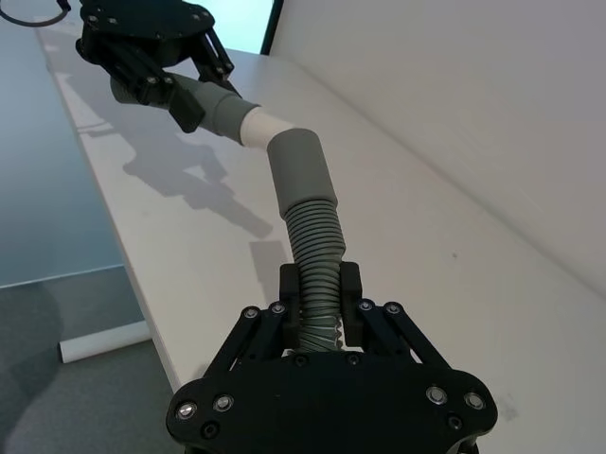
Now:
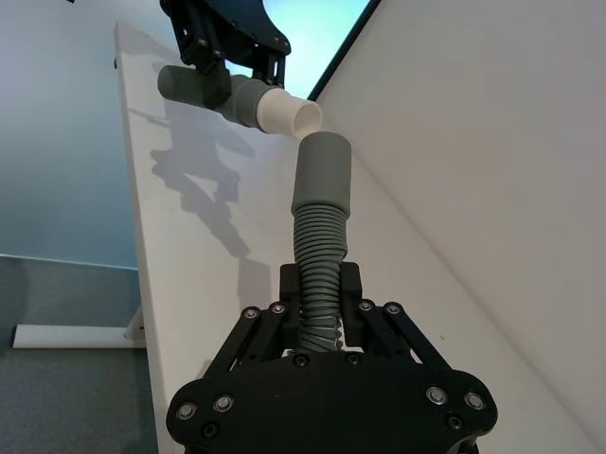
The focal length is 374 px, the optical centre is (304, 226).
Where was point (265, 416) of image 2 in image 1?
on the gripper
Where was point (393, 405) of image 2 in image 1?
on the gripper
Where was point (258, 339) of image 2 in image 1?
on the gripper
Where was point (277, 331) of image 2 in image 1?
on the gripper
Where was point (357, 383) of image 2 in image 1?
on the gripper
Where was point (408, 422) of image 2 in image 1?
on the gripper
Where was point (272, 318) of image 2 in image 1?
on the gripper
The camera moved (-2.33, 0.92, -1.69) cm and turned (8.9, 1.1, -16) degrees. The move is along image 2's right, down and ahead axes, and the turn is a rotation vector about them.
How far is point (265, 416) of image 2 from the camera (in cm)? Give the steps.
In image 1: it moves with the camera, so can't triangulate
Depth by eye ≈ 10.4 cm
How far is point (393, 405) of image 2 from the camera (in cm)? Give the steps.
In image 1: it moves with the camera, so can't triangulate
Depth by eye ≈ 10.6 cm
